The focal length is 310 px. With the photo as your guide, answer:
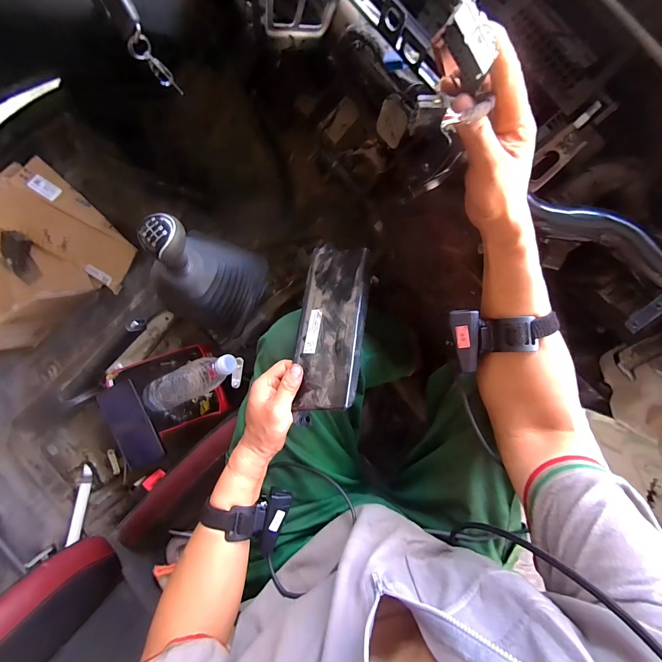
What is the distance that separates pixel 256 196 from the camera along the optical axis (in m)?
0.90

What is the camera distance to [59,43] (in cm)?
75.0

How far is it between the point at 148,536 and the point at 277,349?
0.47m

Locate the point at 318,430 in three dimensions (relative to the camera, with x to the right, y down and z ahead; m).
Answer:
(-0.018, 0.146, 0.454)

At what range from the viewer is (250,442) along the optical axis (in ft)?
1.23

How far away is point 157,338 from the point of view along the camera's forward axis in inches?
25.54

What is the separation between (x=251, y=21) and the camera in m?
0.32

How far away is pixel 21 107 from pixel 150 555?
105.4 centimetres

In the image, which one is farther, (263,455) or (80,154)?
(80,154)

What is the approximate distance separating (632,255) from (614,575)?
1.079 ft

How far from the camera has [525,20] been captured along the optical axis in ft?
1.17

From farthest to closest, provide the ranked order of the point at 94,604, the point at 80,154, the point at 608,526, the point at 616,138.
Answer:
the point at 80,154, the point at 94,604, the point at 616,138, the point at 608,526

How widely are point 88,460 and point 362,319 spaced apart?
69.1cm

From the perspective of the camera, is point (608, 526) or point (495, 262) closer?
point (608, 526)

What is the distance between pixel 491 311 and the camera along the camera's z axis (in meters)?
0.34

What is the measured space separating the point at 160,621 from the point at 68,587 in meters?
0.23

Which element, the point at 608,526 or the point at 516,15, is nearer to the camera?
the point at 608,526

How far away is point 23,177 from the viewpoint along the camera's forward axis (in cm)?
71.9

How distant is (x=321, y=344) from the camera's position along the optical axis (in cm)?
39.0

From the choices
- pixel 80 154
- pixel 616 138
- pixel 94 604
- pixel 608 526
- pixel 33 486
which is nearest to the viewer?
pixel 608 526

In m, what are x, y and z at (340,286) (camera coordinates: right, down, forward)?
(0.013, -0.058, 0.398)

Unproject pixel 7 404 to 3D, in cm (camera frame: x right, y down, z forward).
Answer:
(-72.9, 16.4, 69.2)

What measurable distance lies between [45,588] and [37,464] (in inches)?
12.36
